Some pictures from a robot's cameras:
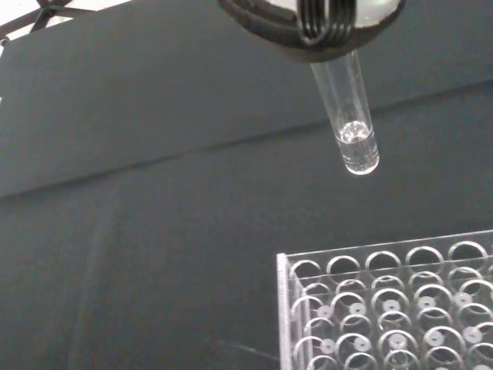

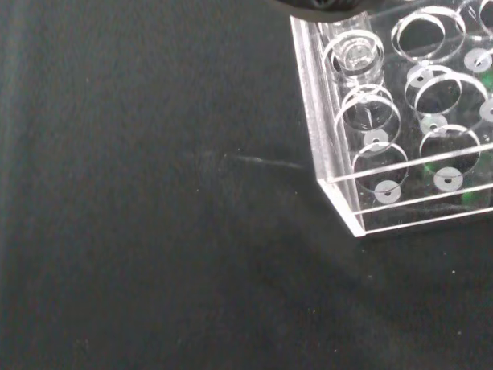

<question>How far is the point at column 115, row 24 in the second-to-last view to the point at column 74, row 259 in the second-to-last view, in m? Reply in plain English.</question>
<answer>The point at column 115, row 24 in the second-to-last view and the point at column 74, row 259 in the second-to-last view sit about 0.393 meters from each other.</answer>
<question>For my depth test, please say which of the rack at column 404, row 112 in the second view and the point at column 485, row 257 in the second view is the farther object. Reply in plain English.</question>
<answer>In terms of distance to the camera, between the rack at column 404, row 112 in the second view and the point at column 485, row 257 in the second view the larger belongs to the rack at column 404, row 112 in the second view.</answer>
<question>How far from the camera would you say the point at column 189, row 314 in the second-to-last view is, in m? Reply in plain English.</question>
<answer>The distance between the lens and the point at column 189, row 314 in the second-to-last view is 0.391 meters.</answer>
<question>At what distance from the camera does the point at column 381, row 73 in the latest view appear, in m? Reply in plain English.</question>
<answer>The point at column 381, row 73 in the latest view is at a depth of 0.233 meters.</answer>
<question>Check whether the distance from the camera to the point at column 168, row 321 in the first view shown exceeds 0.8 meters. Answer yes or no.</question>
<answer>no</answer>
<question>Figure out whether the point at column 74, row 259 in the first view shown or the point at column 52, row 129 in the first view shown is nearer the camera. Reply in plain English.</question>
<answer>Measured from the camera, the closer of the point at column 52, row 129 in the first view shown and the point at column 74, row 259 in the first view shown is the point at column 74, row 259 in the first view shown.</answer>
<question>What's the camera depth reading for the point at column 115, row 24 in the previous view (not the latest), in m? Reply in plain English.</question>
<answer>The depth of the point at column 115, row 24 in the previous view (not the latest) is 0.702 meters.</answer>
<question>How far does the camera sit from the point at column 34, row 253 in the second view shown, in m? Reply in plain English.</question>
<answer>The z-distance from the camera to the point at column 34, row 253 in the second view shown is 0.274 meters.</answer>
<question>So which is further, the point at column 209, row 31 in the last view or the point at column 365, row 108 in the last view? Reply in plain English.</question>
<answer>Looking at the point at column 209, row 31 in the last view and the point at column 365, row 108 in the last view, the one further back is the point at column 209, row 31 in the last view.</answer>
